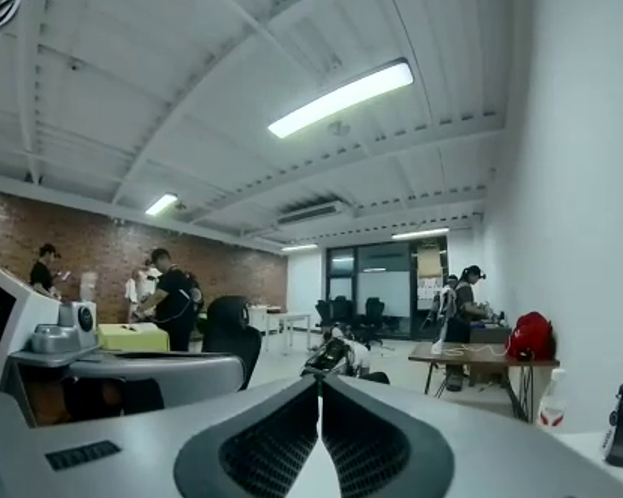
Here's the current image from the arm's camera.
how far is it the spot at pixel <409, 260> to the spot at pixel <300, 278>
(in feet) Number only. 7.7
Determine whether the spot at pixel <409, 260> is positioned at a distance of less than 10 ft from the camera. no
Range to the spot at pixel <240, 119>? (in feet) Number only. 7.1
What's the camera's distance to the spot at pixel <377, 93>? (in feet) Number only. 4.5
